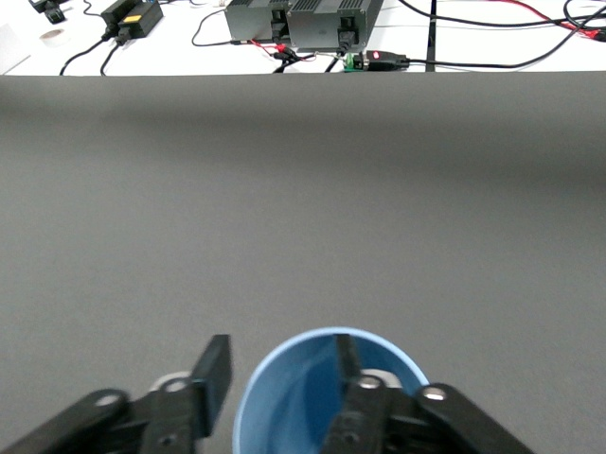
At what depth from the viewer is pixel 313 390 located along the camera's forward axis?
7.18 inches

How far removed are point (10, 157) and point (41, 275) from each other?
25.1cm

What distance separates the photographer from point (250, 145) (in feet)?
1.428

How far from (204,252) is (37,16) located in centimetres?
96.8

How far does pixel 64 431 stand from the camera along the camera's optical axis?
0.315ft

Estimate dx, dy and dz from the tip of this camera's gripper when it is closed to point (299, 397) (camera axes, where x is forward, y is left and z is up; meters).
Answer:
(0.016, -0.007, -0.020)

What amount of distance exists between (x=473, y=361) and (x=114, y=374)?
262mm

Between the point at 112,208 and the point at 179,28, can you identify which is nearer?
the point at 112,208

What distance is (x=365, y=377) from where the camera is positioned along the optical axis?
12.0 cm

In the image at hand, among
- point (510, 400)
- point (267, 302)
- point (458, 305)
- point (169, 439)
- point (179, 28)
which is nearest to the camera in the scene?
point (169, 439)

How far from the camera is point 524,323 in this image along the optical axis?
0.257m

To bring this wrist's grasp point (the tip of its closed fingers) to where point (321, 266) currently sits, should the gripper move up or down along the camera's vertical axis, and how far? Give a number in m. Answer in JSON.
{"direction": "up", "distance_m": 0.032}

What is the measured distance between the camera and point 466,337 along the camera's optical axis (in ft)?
0.843

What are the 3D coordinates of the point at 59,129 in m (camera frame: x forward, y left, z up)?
(0.526, 0.357, 0.148)

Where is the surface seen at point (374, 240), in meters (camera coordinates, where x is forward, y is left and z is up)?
(0.322, -0.060, -0.008)

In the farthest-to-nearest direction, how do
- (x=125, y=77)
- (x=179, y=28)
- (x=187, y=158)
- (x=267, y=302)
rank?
(x=179, y=28), (x=125, y=77), (x=187, y=158), (x=267, y=302)

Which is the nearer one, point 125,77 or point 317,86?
point 317,86

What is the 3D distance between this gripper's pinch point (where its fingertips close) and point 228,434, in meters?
0.111

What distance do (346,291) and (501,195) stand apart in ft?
0.565

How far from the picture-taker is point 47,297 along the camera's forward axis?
0.333 metres

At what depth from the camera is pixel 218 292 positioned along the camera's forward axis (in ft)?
1.017

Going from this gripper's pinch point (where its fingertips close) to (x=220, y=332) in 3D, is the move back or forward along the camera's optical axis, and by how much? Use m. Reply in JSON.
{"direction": "forward", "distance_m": 0.122}

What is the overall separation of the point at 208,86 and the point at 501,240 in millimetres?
448

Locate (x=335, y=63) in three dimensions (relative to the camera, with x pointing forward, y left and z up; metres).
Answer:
(0.531, -0.043, 0.243)

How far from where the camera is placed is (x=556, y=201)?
320 millimetres

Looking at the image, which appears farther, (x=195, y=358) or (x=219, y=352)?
(x=195, y=358)

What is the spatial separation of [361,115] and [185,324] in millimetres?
306
